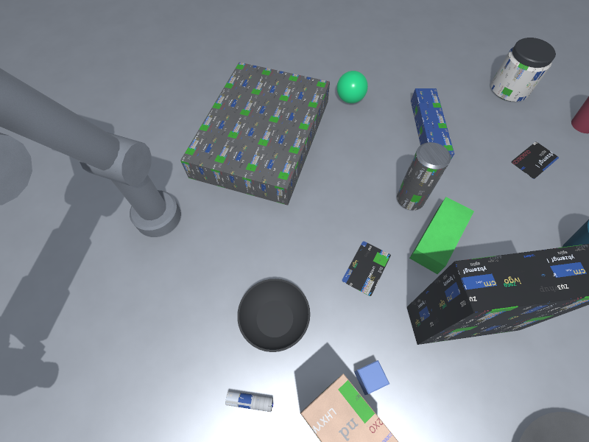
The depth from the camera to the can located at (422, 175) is 561 mm.
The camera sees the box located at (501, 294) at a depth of 376 mm.
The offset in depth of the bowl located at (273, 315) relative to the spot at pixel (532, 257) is 164 mm.
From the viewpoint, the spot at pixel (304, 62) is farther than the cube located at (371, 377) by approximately 365 mm.
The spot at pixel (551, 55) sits 703 mm from the camera.
